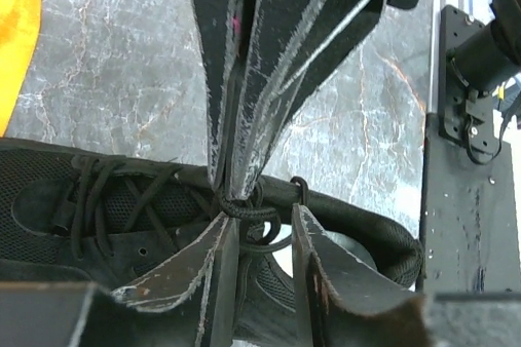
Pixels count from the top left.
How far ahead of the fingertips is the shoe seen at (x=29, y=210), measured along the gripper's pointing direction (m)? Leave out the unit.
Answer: 0.022
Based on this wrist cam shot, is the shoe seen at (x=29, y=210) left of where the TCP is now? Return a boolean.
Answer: true
